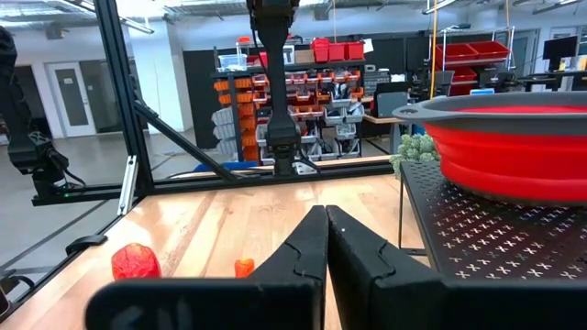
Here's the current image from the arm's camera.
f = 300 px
**Need depth of point (297, 196) from the camera. Measure in centimetres. No need to be exact. Format: JSON**
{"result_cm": 70}

**Give me the range from the camera to point (240, 112). Measure in centimetres. No need to be exact. Format: JSON**
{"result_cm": 313}

**What's the distance between point (168, 14) and point (144, 45)? Measure in centimetres. No need to be exact. Format: JSON**
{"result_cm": 66}

**From the camera, how far is point (315, 21)? Measure in centimetres. No need to be exact. Format: JSON**
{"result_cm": 490}

**Would you say point (406, 179) is behind point (56, 234), depth-wise, from the camera's view? Format: JSON**
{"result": false}

